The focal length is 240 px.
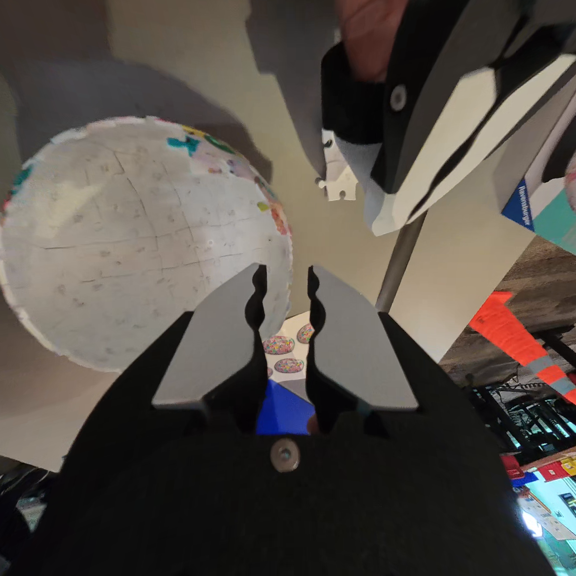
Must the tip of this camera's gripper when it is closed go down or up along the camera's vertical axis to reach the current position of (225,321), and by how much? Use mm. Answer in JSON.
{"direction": "down", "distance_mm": 23}

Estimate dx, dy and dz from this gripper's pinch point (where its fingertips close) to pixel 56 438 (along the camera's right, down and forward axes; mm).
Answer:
(-361, 245, 234)

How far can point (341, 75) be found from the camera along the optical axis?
8.4cm

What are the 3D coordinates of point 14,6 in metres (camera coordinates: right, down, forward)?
(-0.124, -0.128, 0.109)

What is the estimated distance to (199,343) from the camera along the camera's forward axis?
7.9cm

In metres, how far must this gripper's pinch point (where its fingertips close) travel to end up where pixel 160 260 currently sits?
0.103

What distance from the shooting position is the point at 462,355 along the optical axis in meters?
2.139

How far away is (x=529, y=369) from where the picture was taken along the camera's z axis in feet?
4.298

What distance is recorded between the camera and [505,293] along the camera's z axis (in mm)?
1521

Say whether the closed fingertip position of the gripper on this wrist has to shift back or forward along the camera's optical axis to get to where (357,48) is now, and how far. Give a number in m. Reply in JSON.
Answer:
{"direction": "back", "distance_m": 0.064}

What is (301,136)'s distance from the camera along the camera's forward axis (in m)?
0.167

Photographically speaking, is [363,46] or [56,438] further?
[56,438]

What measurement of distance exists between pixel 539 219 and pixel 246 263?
0.261 m

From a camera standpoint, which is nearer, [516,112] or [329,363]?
[329,363]

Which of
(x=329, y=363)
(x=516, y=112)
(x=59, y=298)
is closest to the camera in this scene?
(x=329, y=363)

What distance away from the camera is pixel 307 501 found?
43mm

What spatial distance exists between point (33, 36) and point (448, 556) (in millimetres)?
234

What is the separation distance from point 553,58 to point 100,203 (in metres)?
0.201

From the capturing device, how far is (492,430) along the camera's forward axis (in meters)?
2.296

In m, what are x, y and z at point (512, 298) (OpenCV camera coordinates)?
(1.521, 0.074, 1.637)

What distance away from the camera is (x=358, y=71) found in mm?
83

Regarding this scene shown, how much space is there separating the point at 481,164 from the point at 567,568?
797.6 centimetres

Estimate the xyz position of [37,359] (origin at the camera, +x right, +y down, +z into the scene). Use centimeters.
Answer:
(-26.7, 7.6, 25.7)

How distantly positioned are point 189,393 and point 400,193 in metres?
0.107

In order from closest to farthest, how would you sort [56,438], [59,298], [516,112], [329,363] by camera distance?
[329,363] < [516,112] < [59,298] < [56,438]

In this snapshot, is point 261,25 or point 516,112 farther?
point 261,25
